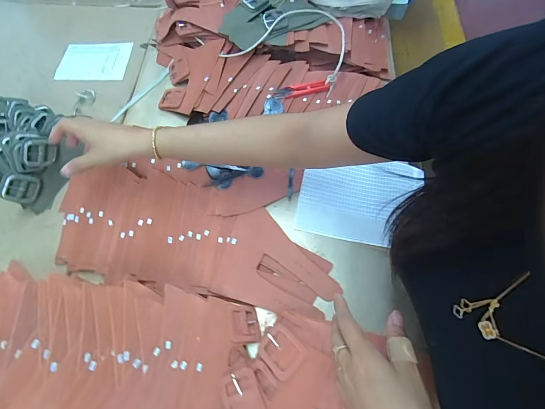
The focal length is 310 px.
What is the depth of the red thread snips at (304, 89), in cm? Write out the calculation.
Endpoints: (271, 95), (331, 84)
Real size ~ 11.1 cm
Apparent size = sqrt((331 - 271)**2 + (95 - 84)**2) = 61 px
Distance from the camera = focal length * real size / apparent size = 310 * 11.1 / 61 = 56.4 cm
